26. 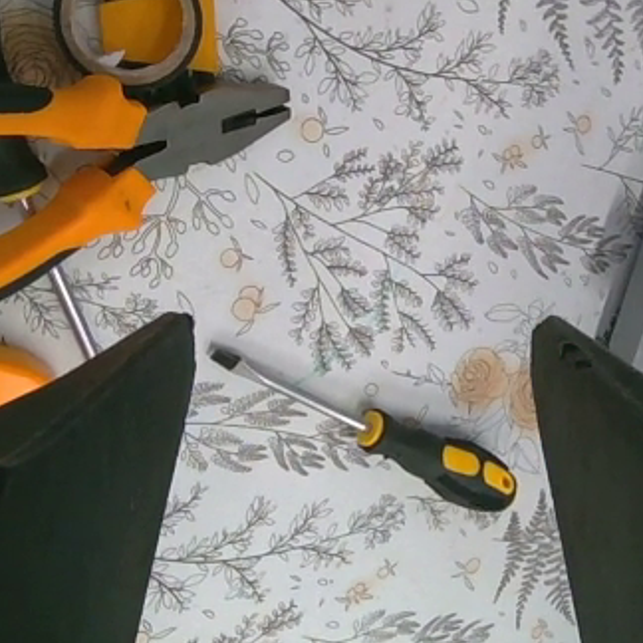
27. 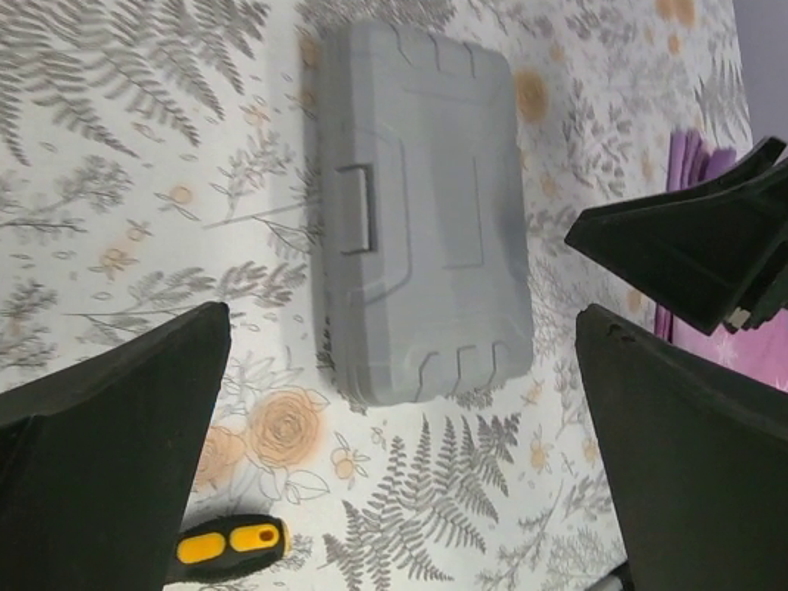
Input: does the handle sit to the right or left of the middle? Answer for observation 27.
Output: left
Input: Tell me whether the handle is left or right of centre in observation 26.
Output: right
